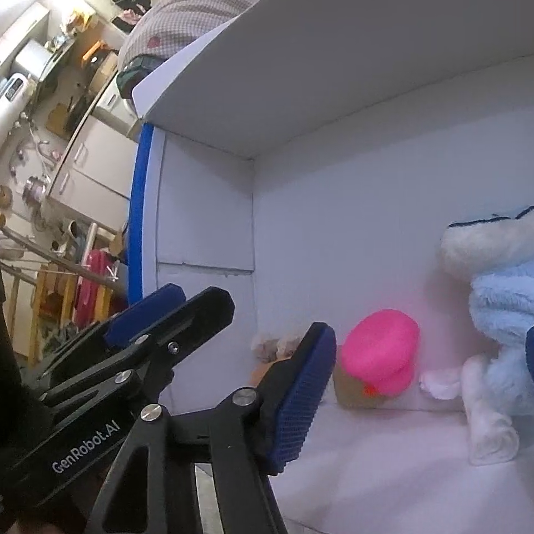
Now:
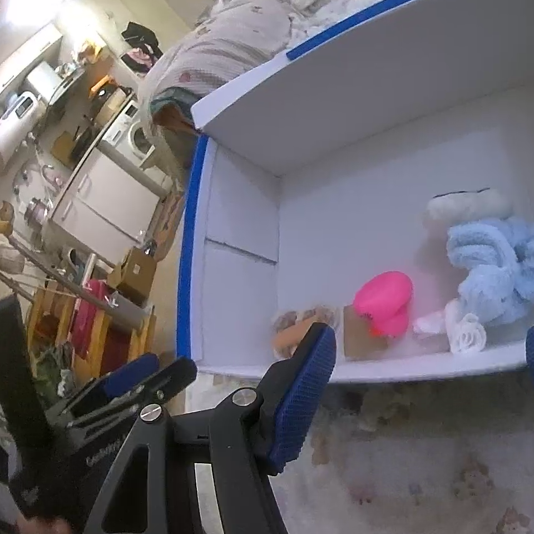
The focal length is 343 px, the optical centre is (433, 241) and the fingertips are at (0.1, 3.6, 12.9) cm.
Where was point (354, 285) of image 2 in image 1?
[347, 318]
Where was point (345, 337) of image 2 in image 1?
[336, 387]
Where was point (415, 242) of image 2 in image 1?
[426, 267]
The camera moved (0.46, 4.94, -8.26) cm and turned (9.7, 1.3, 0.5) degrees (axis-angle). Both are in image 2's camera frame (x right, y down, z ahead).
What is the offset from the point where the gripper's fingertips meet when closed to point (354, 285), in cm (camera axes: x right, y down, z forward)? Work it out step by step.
Same point in image 1: (347, 318)
Lens distortion: small
With the camera's turn undone = (347, 318) rotated by (-9.7, -1.3, -0.5) degrees = (335, 384)
Disparity in y = 384 - 285 = 99 px
Pixels from centre = 384 - 241 = 143 px
Depth = (focal length * move down - pixels from centre * move ahead) / disparity = (343 * 4.94 - 143 * (-8.26)) / 99 = (1694.42 - (-1181.18)) / 99 = 2875.6 / 99 = 29.0 cm
Right of the camera = (x - centre x) * depth / focal length = (354 - 433) * 29.0 / 343 = -6.7 cm
Down from the camera = (y - centre y) * depth / focal length = (285 - 241) * 29.0 / 343 = 3.7 cm
Offset = (right, down, depth) - fingertips = (-6.7, 3.7, 29.0) - (0.1, 3.6, 12.9) = (-6.8, 0.1, 16.1) cm
Would the fingertips close on that exact spot? no
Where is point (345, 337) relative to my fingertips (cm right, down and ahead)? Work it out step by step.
Same point in image 1: (336, 387)
Lens distortion: significant, but it mostly cancels in the depth
With the camera's turn undone = (336, 387) rotated by (-9.7, -1.3, -0.5) degrees = (320, 464)
Disparity in y = 464 - 337 = 127 px
Pixels from centre = 464 - 241 = 223 px
Depth = (focal length * move down - pixels from centre * move ahead) / disparity = (343 * 4.94 - 223 * (-8.26)) / 127 = (1694.42 - (-1841.98)) / 127 = 3536.4 / 127 = 27.8 cm
Right of the camera ≈ -7.5 cm
Down from the camera ≈ 8.2 cm
Offset = (right, down, depth) - fingertips = (-7.5, 8.2, 27.8) - (0.1, 3.6, 12.9) = (-7.6, 4.6, 14.9) cm
Would the fingertips close on that exact spot? no
